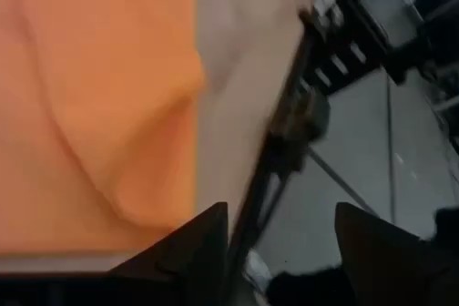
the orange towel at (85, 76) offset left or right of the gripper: left by 9.9 cm
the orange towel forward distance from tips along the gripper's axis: 5.9 cm
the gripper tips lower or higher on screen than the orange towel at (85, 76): lower
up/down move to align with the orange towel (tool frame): up by 4.8 cm
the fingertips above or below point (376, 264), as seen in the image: above
